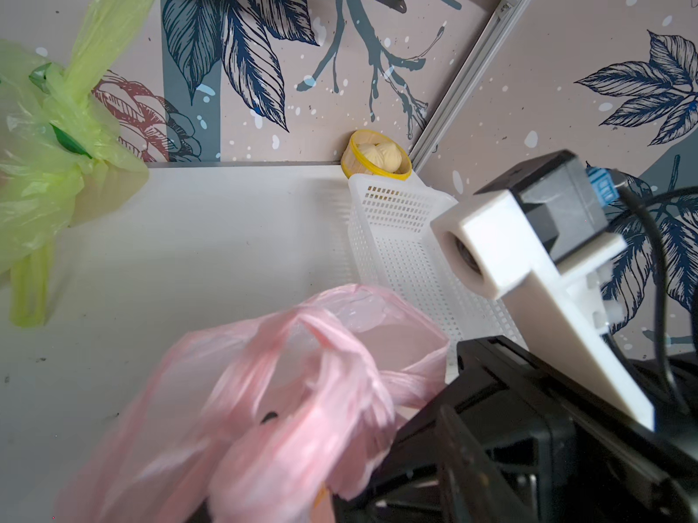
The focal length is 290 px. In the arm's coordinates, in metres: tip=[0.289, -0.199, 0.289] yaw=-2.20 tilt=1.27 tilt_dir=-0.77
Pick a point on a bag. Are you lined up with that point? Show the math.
Bag: pixel (38, 168)
Where the gripper would land, going straight down: (233, 513)
Offset right in the picture ≈ -0.217 m
Offset up in the picture ≈ 0.176 m
Picture right, in the arm's axes = (cos(yaw), sin(yaw)) = (cos(-2.20), sin(-2.20)) = (-0.589, -0.808)
Picture up, in the arm's axes = (-sin(yaw), cos(yaw)) = (0.808, -0.589)
Move = offset right * picture right + offset up * picture up = -0.217 * (-0.589, -0.808) + 0.176 * (0.808, -0.589) = (0.270, 0.072) m
New position = tip + move = (0.289, -0.199) + (0.270, 0.072) = (0.559, -0.127) m
Distance to move = sqrt(0.270^2 + 0.072^2) = 0.279 m
Lined up (within 0.02 m)? 0.279 >= 0.02, so no
